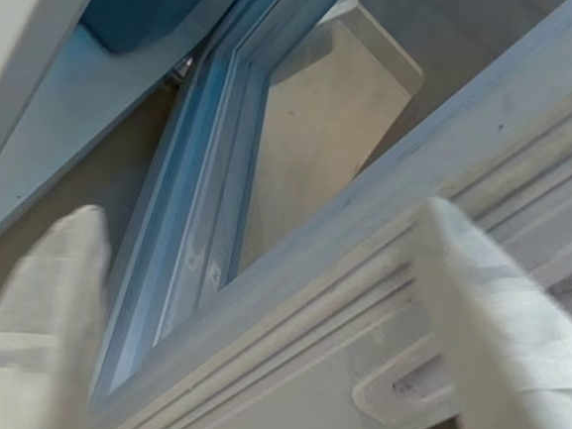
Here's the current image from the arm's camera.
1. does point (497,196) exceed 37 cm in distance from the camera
no
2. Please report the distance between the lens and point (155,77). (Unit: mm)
approx. 444 mm
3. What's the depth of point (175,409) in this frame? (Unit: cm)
approx. 21.1 cm
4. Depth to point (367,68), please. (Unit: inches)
approx. 34.4 in
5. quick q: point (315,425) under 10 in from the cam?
yes
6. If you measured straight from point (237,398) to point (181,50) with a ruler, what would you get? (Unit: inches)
approx. 13.7 in
